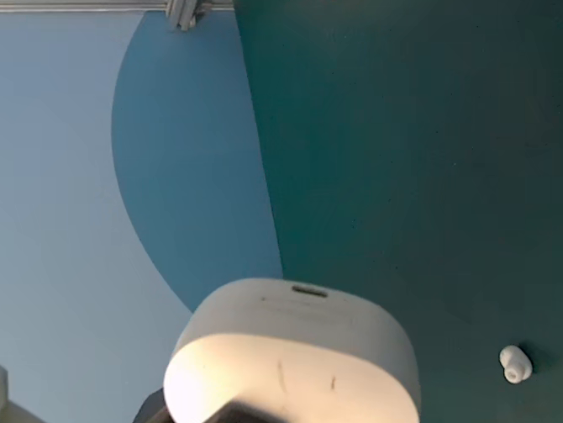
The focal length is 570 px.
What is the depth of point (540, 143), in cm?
33.8
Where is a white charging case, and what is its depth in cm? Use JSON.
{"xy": [302, 351], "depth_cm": 11.9}
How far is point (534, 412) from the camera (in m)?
0.37
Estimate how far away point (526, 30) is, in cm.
33.9
